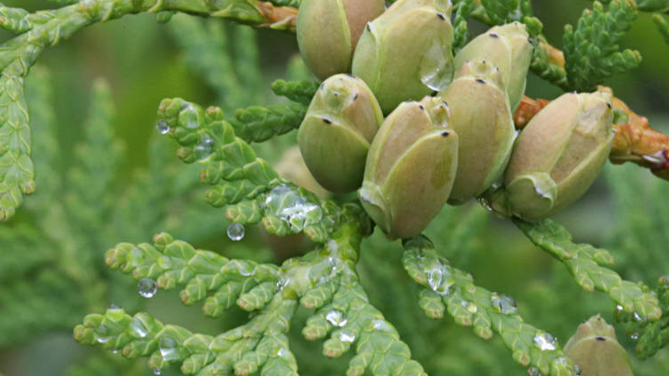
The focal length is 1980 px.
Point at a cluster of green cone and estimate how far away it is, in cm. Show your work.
Pixel: (433, 107)
Opposite edges: (295, 33), (585, 191)
Span in the image = √((585 − 295)² + (191 − 33)²) = 330 px
Actual span ≈ 2.2 cm
Distance from the camera = focal length × actual span ÷ span in the image = 1980 × 2.2 ÷ 330 = 13.2 cm
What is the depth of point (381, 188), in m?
0.13
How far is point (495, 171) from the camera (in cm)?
13.3
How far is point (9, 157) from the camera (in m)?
0.14
